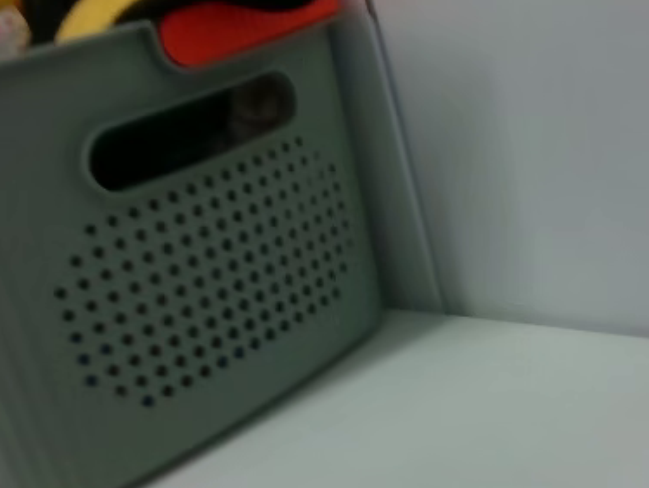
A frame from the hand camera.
<question>Quick one: depth of the point at x=544, y=125? Measure in cm.</question>
<answer>Around 51 cm</answer>
<question>Estimate how far from the lens the point at x=94, y=32 is. Measure in cm.</question>
<answer>Around 47 cm</answer>
<question>Roughly how far is the point at x=265, y=269 from the point at x=544, y=125 in the actual scene? Measure in cm.</question>
<answer>Around 16 cm</answer>
<question>Checking: how far is the point at x=445, y=372 from my camera right now? Measure in cm.</question>
<answer>Around 53 cm</answer>
<question>what is distance of the point at x=265, y=269 to the camera
Measure in cm.</question>
<answer>Around 53 cm</answer>
<question>Where along the depth axis is the point at x=314, y=431, counting from the camera? Measure in cm.</question>
<answer>Around 50 cm</answer>
